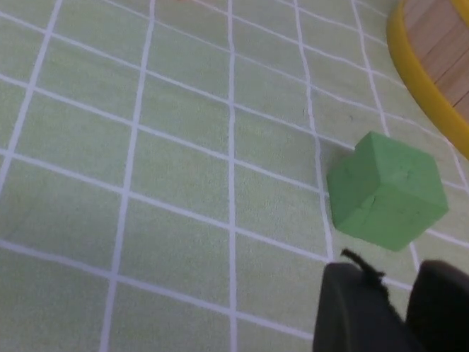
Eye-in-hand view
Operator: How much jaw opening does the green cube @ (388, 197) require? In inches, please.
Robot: 2.1 in
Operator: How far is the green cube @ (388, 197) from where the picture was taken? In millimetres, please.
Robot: 276 mm
